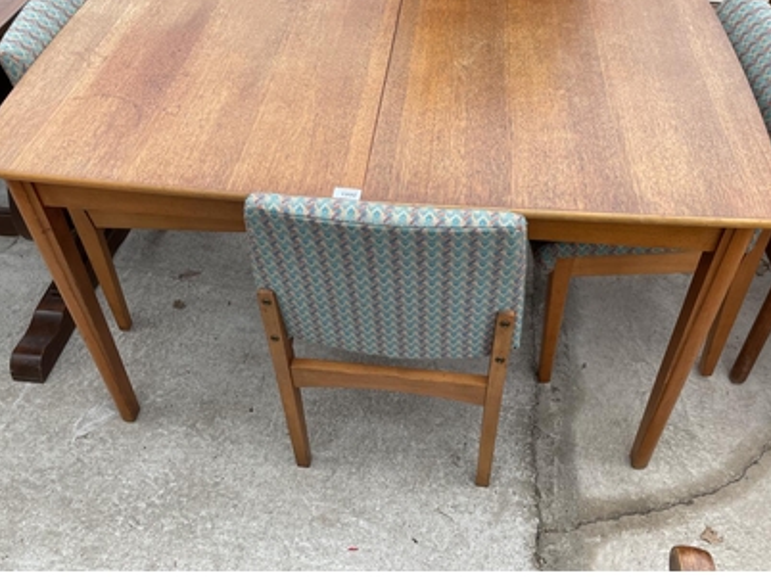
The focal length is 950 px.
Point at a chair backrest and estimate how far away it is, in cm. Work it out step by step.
Position in the image: (388, 273)
Opposite edges: (252, 255), (522, 292)
Apparent span = sqrt((522 - 252)^2 + (292 - 255)^2) = 273 px
True span ≈ 39.7 cm
Depth = focal length * true span / apparent span = 950 * 39.7 / 273 = 138.2 cm
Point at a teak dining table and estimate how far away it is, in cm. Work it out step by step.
Position in the image: (390, 108)
Opposite edges: (10, 102), (764, 131)
Apparent span = sqrt((764 - 10)^2 + (131 - 102)^2) = 755 px
True span ≈ 127.3 cm
Depth = focal length * true span / apparent span = 950 * 127.3 / 755 = 160.2 cm
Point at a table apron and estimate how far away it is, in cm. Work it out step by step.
Position in the image: (231, 219)
Opposite edges: (41, 196), (743, 225)
Apparent span = sqrt((743 - 41)^2 + (225 - 196)^2) = 703 px
True span ≈ 113.0 cm
Depth = focal length * true span / apparent span = 950 * 113.0 / 703 = 152.7 cm
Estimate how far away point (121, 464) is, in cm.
186.0
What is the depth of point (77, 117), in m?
1.561
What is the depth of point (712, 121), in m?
1.554
